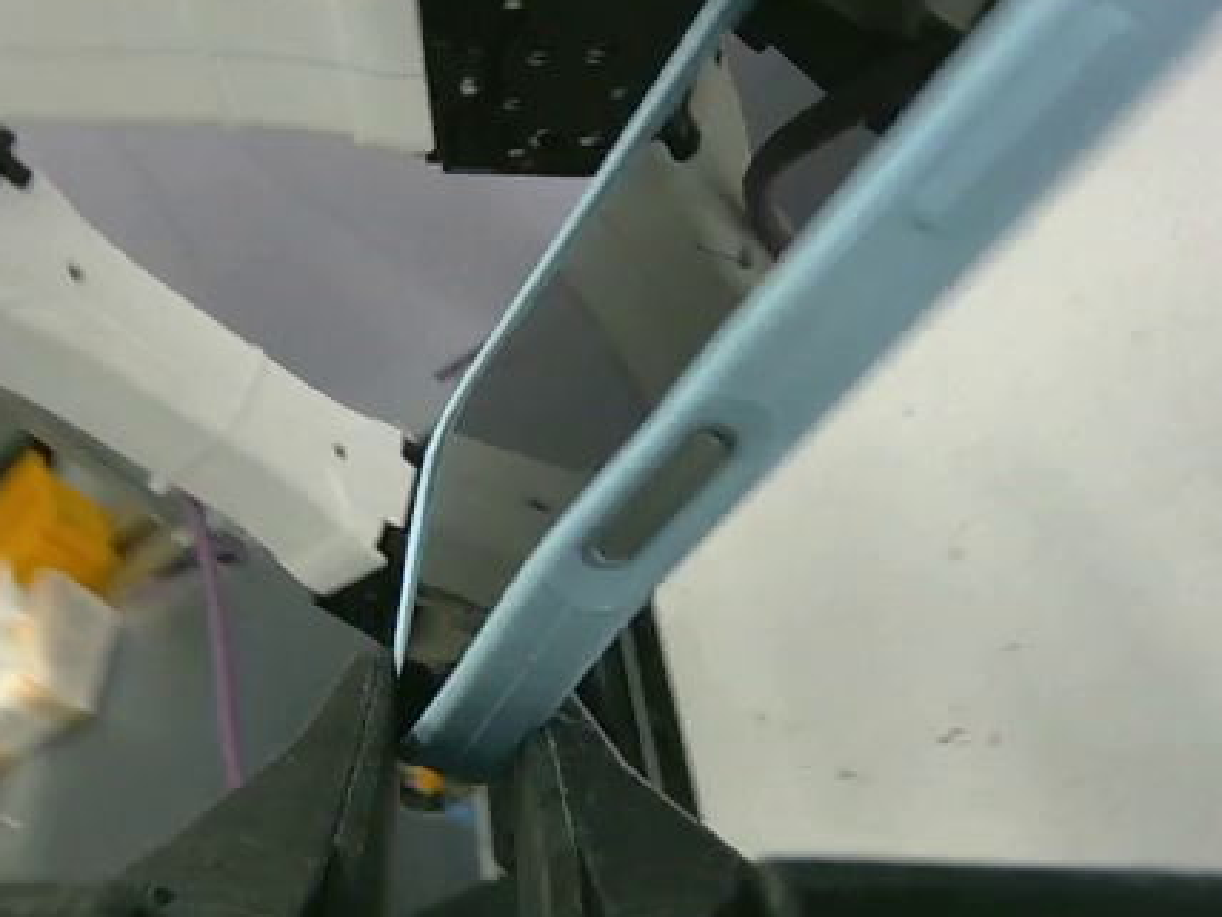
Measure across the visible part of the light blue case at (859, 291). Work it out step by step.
Actual size ≈ 1.0 cm
Endpoints: (802, 236), (903, 333)
Apparent size = √((903 - 802)² + (333 - 236)²) = 140 px
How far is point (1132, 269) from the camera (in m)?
0.487
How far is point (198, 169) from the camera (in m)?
0.671
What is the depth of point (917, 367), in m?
0.537
